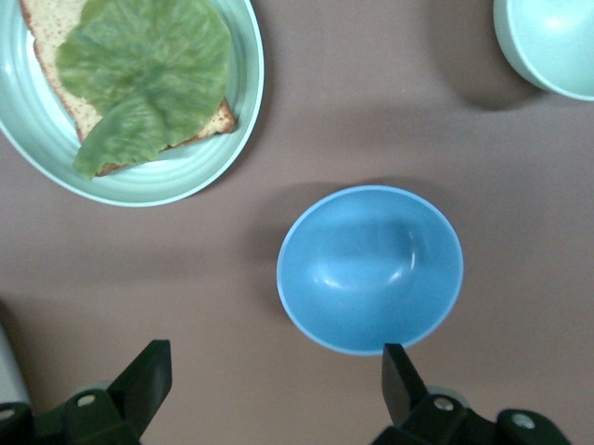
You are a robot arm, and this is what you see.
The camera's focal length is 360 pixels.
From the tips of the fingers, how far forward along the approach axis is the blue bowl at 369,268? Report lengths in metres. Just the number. 0.149
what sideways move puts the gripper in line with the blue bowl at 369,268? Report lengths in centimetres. right 7.1
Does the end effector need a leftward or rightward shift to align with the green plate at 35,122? left
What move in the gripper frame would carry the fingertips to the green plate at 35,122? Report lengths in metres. left 0.186, then up 0.130, then forward 0.112
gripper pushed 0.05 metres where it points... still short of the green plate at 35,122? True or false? True.
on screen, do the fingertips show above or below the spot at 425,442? Above.
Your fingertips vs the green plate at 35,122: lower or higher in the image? Lower.
